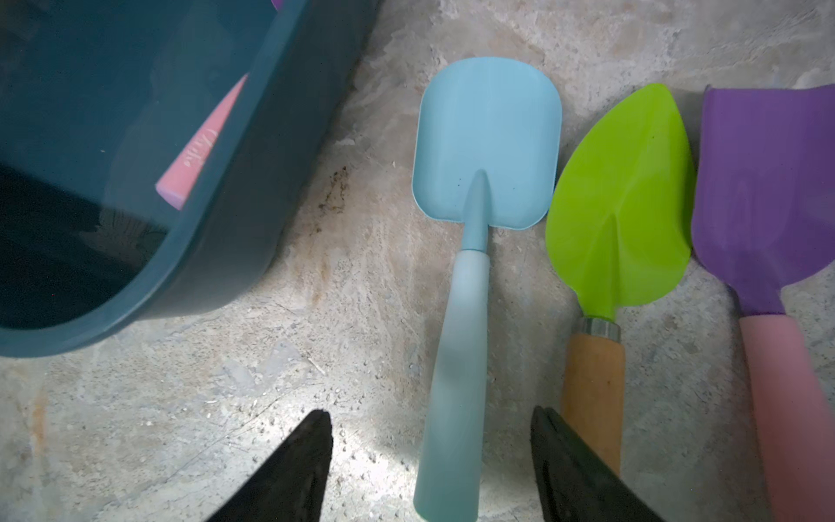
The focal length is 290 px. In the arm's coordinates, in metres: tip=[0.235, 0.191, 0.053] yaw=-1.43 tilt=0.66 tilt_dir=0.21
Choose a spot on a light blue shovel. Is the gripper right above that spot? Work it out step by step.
Light blue shovel: pixel (491, 109)
Going straight down, the gripper lands at: (427, 403)
Offset right in the picture ≈ 0.033 m
Offset up in the picture ≈ 0.135 m
Picture right, in the arm's axes = (cos(yaw), sin(yaw)) = (cos(-1.43), sin(-1.43)) = (0.140, -0.990)
Picture up, in the arm's axes = (-sin(yaw), cos(yaw)) = (0.990, 0.140)
Move = offset right × picture right + offset up × picture up = 0.033 × (0.140, -0.990) + 0.135 × (0.990, 0.140) = (0.138, -0.014) m
Target = tip + move = (0.235, 0.191) + (0.138, -0.014) = (0.373, 0.177) m
Length of the move = √(0.138² + (-0.014)²) = 0.139 m
Lined up (within 0.02 m)? 0.139 ≥ 0.02, so no
